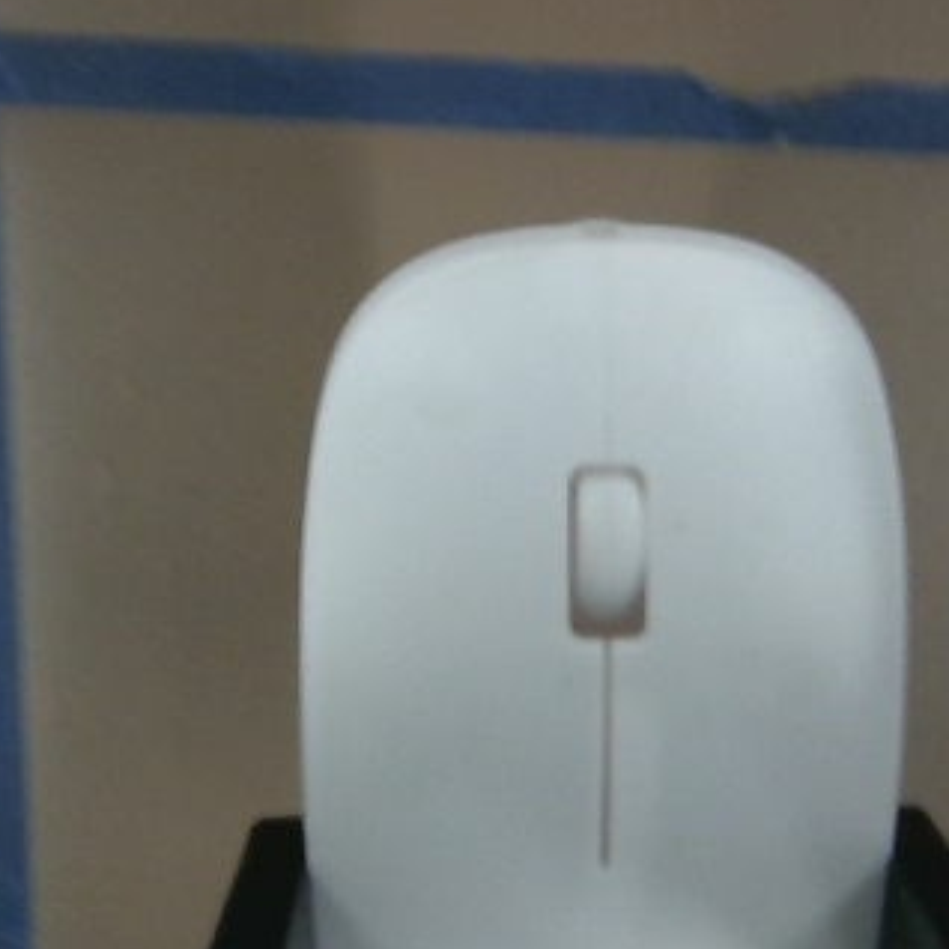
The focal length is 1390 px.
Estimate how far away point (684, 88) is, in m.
0.198
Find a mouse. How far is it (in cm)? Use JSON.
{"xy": [607, 574], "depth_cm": 13.4}
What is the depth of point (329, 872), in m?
0.139
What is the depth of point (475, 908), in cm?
14.0
